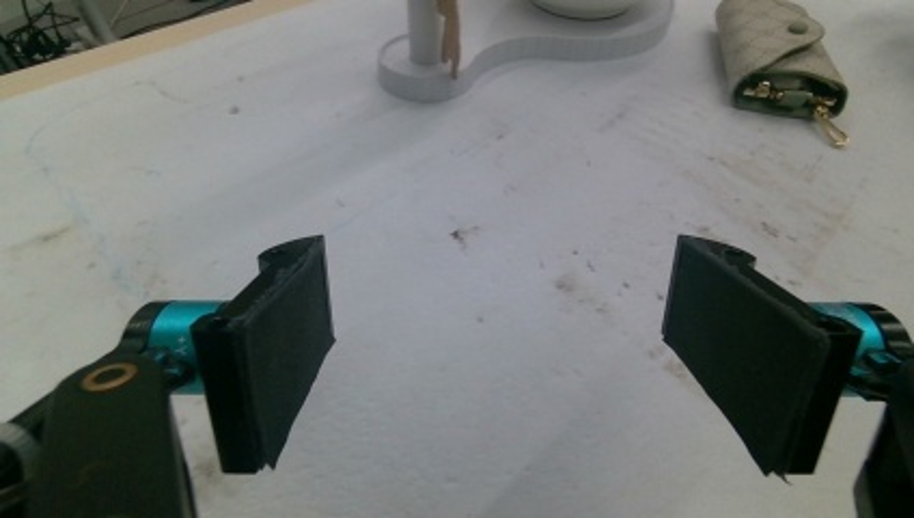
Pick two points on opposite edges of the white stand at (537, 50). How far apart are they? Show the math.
Physical size ≈ 17.7 cm
Endpoints: (380, 50), (643, 50)
Apparent size = 643 − 380 = 263 px
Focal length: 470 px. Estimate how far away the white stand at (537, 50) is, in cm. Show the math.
Distance from the camera = focal length × physical size ÷ apparent size = 470 × 17.7 ÷ 263 = 31.6 cm
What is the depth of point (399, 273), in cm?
19.3
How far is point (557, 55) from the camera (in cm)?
30.6
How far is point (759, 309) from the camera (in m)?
0.078
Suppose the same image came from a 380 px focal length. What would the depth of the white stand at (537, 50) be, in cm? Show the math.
Distance from the camera = focal length × physical size ÷ apparent size = 380 × 17.7 ÷ 263 = 25.6 cm
